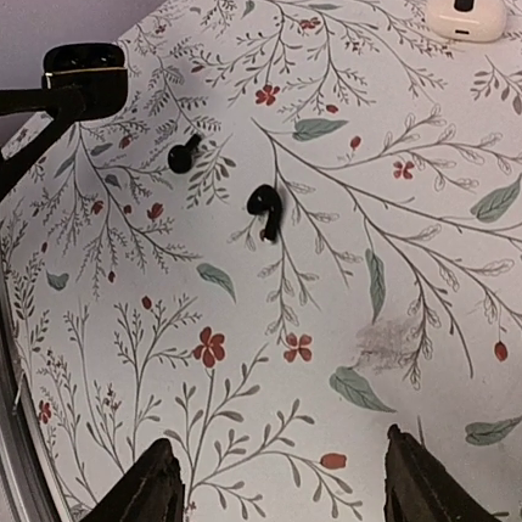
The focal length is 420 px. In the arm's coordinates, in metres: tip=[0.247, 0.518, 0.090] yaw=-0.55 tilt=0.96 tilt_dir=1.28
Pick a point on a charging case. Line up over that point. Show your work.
Charging case: pixel (460, 12)
Spot straight below the gripper: (347, 447)
Offset right in the picture ~ 0.102 m
Offset up in the picture ~ 0.221 m
Picture right, in the arm's axes = (cos(yaw), sin(yaw)) = (cos(-0.55), sin(-0.55)) = (0.853, -0.523)
Picture up, in the arm's axes = (-sin(yaw), cos(yaw)) = (0.523, 0.853)
Move = offset right * picture right + offset up * picture up = 0.102 * (0.853, -0.523) + 0.221 * (0.523, 0.853) = (0.203, 0.135) m
New position = tip + move = (0.247, 0.518) + (0.203, 0.135) = (0.450, 0.653) m
Length of the move = sqrt(0.203**2 + 0.135**2) = 0.244 m
Lined up to begin with (within 0.02 m)? 0.244 >= 0.02, so no
